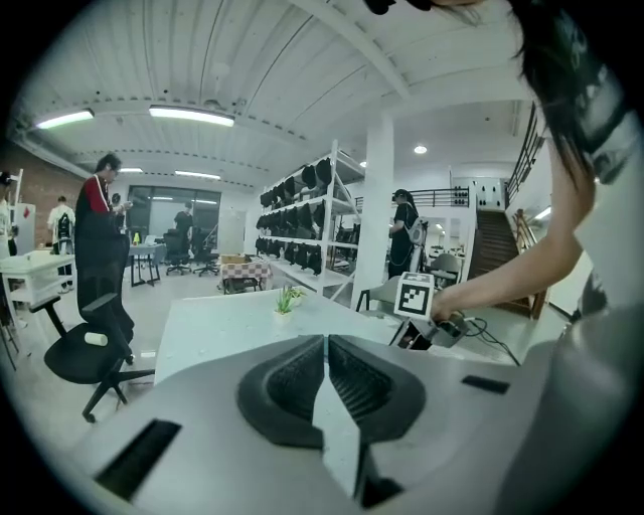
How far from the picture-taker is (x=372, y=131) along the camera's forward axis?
142.0 cm

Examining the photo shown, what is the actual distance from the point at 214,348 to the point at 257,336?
0.117 metres

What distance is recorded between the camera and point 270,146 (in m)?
2.687

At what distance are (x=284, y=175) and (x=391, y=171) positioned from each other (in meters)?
3.617

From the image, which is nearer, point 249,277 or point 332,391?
point 332,391

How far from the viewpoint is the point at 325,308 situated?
61.4 centimetres

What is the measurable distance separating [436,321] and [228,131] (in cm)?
364.7

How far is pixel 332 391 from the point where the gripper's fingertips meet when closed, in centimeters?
23.6

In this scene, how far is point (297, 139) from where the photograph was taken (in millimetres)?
2346

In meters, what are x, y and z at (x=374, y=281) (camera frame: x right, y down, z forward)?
(0.558, 0.251, 1.585)

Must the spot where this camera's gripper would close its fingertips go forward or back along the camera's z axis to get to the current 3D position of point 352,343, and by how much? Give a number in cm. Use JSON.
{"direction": "back", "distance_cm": 2.6}

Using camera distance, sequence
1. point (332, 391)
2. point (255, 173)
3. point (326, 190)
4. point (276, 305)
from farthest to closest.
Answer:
point (255, 173)
point (326, 190)
point (276, 305)
point (332, 391)

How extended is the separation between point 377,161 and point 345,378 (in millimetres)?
1846

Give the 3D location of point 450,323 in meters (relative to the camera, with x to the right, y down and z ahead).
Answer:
(0.242, 0.125, 0.226)

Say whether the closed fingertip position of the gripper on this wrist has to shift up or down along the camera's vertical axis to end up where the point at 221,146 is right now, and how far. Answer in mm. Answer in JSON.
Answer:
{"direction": "up", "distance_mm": 2487}

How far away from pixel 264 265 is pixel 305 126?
2363 millimetres

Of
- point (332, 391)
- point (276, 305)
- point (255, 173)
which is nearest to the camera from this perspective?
point (332, 391)

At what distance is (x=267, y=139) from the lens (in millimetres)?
2438

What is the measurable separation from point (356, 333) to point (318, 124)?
288.2 cm

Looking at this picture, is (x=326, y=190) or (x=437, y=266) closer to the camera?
(x=326, y=190)

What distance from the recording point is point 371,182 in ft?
4.886

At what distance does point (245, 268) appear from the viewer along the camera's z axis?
1.868 metres

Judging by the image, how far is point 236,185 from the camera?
4.466 meters

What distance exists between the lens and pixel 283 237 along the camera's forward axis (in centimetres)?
199.0

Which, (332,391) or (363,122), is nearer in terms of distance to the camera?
(332,391)

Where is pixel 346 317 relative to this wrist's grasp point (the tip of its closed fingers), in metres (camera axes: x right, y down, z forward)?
(0.080, 0.172, 0.439)

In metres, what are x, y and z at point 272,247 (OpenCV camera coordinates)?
(-0.774, -0.153, 2.230)
